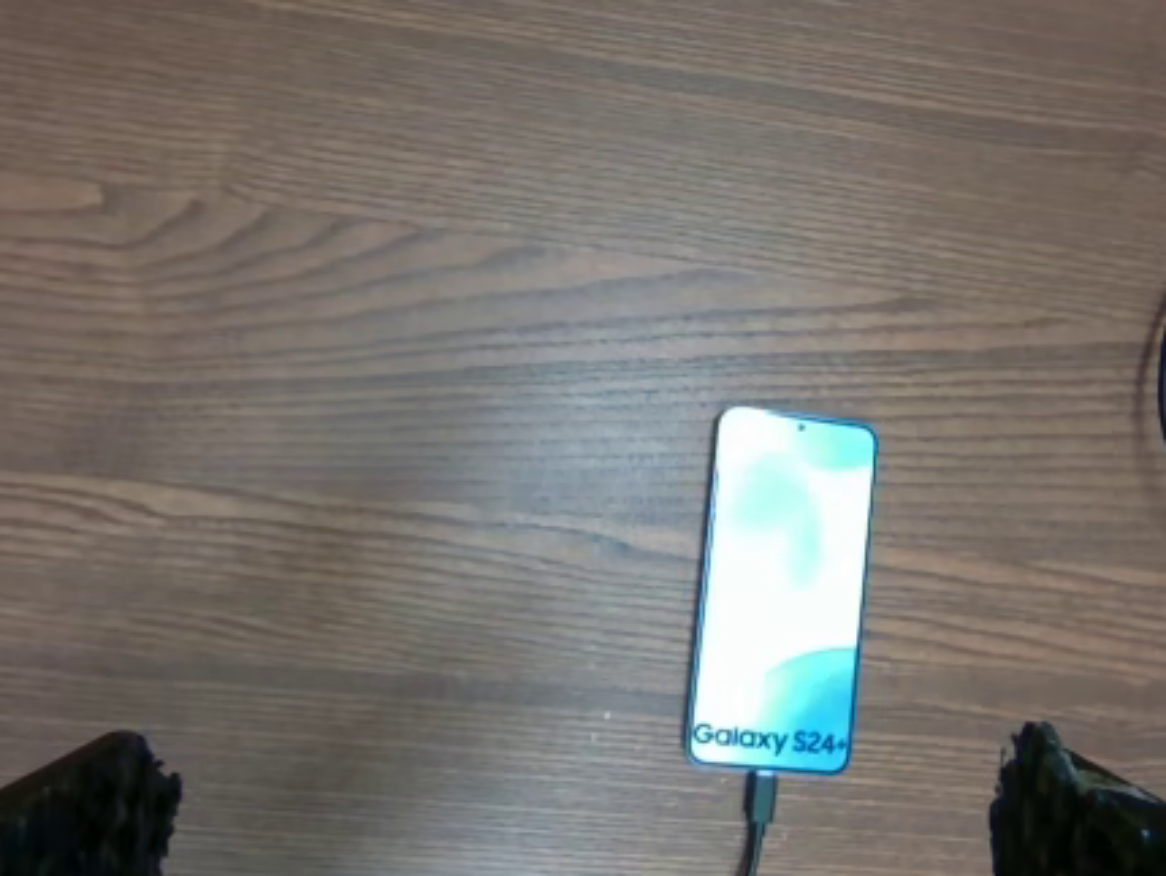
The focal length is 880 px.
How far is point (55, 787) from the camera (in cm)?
7.8
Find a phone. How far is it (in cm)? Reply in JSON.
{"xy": [793, 459], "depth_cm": 40.0}
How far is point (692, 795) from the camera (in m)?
0.393
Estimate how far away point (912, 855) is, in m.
0.406
